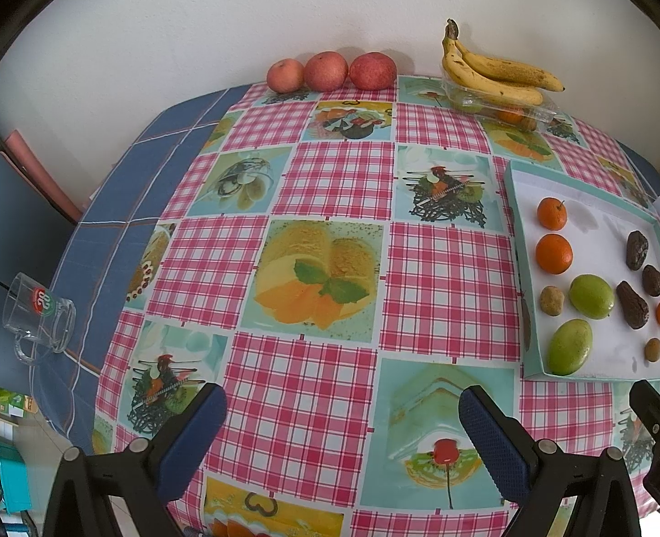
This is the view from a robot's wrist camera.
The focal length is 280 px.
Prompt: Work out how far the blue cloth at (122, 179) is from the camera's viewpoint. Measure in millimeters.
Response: 413 mm

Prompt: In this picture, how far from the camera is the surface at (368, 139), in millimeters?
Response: 324 mm

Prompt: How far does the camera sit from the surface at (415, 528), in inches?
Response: 5.0 in

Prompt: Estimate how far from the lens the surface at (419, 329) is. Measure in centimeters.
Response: 20.8 cm

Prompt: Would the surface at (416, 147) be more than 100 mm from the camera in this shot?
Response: yes

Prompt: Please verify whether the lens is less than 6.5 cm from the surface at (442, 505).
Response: no

